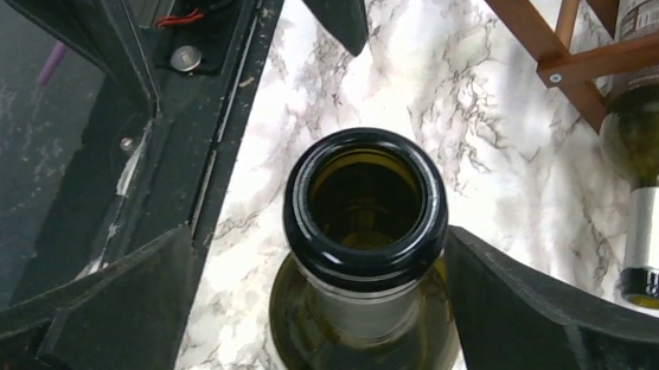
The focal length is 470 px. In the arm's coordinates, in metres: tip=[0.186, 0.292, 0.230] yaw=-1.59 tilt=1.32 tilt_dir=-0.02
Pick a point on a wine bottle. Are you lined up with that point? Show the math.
Wine bottle: pixel (656, 127)
Going straight down, the gripper lands at: (338, 332)
Error right in the picture ≈ 0.206 m
Error up in the picture ≈ 0.106 m
Picture right, in the arm's axes = (cos(yaw), sin(yaw)) = (cos(-1.59), sin(-1.59)) = (-0.019, -1.000)
Picture up, in the arm's axes = (-sin(yaw), cos(yaw)) = (1.000, -0.019)
Move = error right × picture right + error up × picture up = 0.206 × (-0.019, -1.000) + 0.106 × (1.000, -0.019) = (0.102, -0.208) m
Target = tip + move = (0.186, 0.292) + (0.102, -0.208) = (0.288, 0.084) m
Distance to move = √(0.102² + (-0.208)²) = 0.232 m
Lined up (within 0.02 m)? 0.232 ≥ 0.02, so no
